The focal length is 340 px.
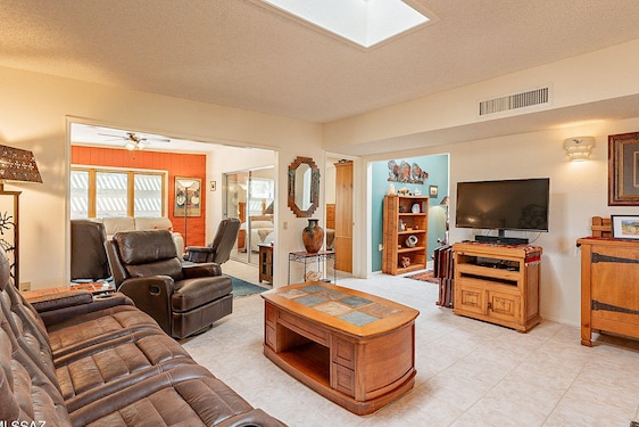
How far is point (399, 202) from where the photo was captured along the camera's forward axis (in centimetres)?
637

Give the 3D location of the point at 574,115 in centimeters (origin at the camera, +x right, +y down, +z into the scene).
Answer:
(239, -92, 321)

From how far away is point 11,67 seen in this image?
2.95 m

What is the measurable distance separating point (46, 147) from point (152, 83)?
1.18 metres

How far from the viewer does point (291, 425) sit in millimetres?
1980

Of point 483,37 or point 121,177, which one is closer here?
point 483,37

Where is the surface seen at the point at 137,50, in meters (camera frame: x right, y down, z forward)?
(-1.50, -1.33, 2.68)

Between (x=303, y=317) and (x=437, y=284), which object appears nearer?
(x=303, y=317)

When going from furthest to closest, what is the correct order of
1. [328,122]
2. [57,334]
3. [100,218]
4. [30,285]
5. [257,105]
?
[100,218]
[328,122]
[257,105]
[30,285]
[57,334]

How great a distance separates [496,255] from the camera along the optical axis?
145 inches

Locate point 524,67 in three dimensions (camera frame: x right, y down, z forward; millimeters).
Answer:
(1848, -1318, 3059)

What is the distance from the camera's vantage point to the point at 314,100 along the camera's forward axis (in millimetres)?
4053

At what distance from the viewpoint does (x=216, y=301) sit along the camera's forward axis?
11.2 feet

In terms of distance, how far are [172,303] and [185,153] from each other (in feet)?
20.0

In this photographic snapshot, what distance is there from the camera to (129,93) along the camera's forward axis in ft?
11.8

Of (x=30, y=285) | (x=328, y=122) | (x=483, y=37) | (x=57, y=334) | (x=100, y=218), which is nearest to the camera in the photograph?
(x=57, y=334)

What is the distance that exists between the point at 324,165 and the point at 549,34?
3.40m

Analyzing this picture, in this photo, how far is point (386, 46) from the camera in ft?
8.59

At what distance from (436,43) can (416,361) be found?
2531 millimetres

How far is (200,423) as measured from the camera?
112cm

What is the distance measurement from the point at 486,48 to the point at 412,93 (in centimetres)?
113

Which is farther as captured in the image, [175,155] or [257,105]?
[175,155]

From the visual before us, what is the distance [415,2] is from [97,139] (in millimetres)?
6890
